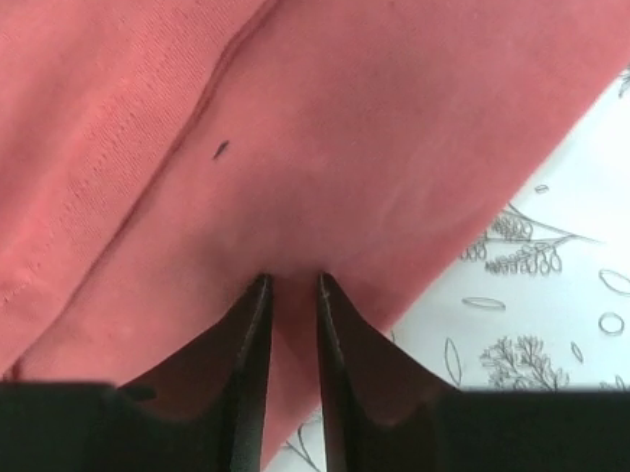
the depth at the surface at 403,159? Roughly 13.3 cm
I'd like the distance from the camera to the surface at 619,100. Roughly 13.6 cm
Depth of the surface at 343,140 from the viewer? Roughly 13.2 cm
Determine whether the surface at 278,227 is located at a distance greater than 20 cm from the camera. No
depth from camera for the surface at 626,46 Roughly 12.7 cm
